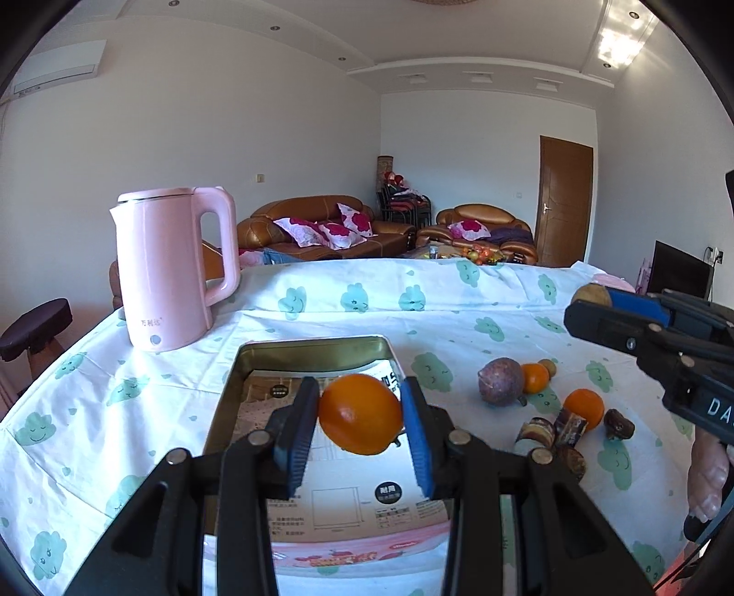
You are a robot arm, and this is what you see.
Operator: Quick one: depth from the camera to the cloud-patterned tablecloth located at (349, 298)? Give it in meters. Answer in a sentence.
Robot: The estimated depth of the cloud-patterned tablecloth located at (349, 298) from the camera is 0.444 m.
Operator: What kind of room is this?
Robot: A living room
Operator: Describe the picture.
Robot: A gripper holds an orange over an open metal tin on a covered table, with a pink kettle to the left, fruit and other small items to the right, and brown sofas behind.
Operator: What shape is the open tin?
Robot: The open tin is rectangular.
